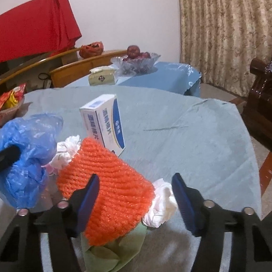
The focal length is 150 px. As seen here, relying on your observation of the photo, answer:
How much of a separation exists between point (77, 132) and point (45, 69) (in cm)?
145.6

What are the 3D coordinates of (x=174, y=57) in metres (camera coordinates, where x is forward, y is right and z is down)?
(2.158, 0.656, -1.333)

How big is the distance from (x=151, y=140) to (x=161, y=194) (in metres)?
0.152

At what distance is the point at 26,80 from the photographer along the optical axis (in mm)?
1193

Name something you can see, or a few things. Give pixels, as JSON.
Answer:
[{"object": "orange foam net", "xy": [107, 185]}]

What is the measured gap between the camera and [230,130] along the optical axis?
0.878 feet

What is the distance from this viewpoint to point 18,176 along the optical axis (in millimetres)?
114

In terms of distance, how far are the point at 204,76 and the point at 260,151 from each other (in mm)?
1570

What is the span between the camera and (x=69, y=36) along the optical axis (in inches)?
38.76

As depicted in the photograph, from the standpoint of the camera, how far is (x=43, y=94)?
0.680m

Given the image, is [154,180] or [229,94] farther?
[229,94]

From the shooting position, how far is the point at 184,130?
29.3 cm

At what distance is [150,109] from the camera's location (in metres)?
0.378

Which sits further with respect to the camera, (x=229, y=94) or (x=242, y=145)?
(x=229, y=94)

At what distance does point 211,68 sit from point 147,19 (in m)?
1.183

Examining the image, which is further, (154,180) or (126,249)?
(154,180)

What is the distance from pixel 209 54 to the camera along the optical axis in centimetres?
171.4

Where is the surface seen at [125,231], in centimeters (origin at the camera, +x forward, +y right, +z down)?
(11.9, -1.0, 9.2)
